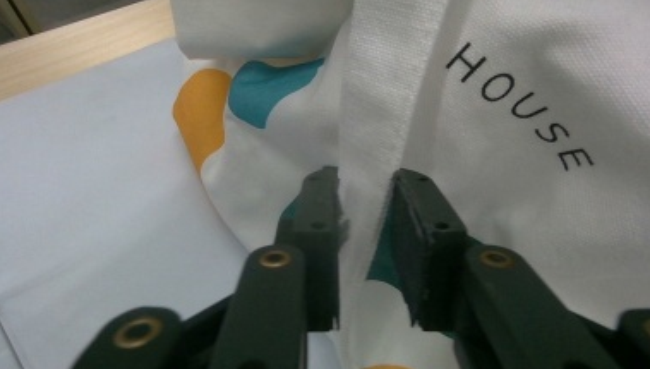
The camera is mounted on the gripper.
camera to pixel (276,112) distance pls
Answer: ~16.5 cm
Estimate the camera's range to pixel (177,241).
Answer: ~22.7 cm
What depth would a depth sensor at the camera report for pixel (57,313)?
Answer: ~19.9 cm
how far away is pixel (167,260) from the camera in this shot
Answer: ~22.0 cm
Pixel (110,69) is how far from the camera?
Answer: ~30.3 cm
Work out how far pixel (40,110) is from the camera's viewpoint.
Answer: ~27.3 cm
